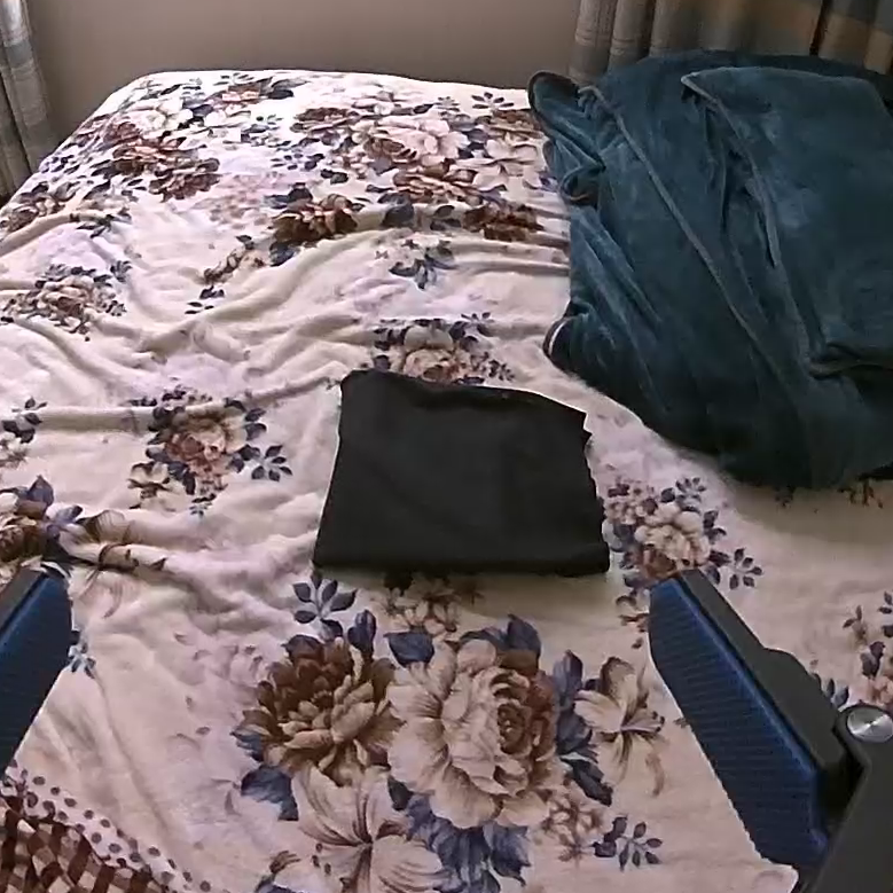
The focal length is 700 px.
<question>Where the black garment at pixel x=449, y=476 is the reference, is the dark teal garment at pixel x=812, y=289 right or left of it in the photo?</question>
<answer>right</answer>
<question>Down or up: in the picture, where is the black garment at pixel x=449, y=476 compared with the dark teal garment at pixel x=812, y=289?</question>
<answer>down</answer>
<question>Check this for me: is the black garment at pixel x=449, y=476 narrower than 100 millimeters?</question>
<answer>no</answer>
